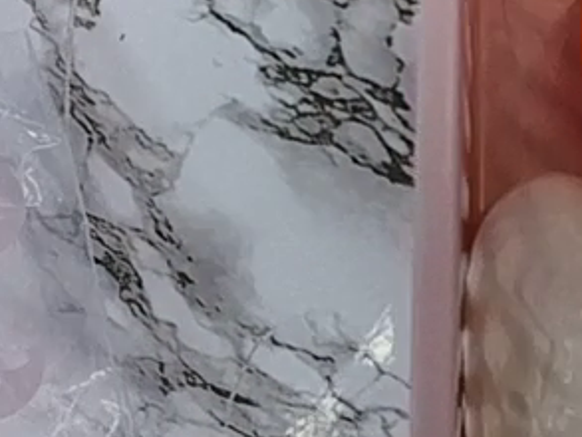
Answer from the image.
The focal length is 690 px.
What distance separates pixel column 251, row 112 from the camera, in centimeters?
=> Roughly 17.6 centimeters from the viewpoint.
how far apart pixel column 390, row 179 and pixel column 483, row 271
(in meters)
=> Somewhere around 0.058 meters.
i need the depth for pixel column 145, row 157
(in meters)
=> Around 0.183 meters.
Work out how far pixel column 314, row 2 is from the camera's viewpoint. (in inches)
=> I'd say 6.8 inches.
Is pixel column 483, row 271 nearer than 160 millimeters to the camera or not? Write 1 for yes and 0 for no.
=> 1
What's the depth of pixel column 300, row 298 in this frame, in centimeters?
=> Close to 17.2 centimeters.
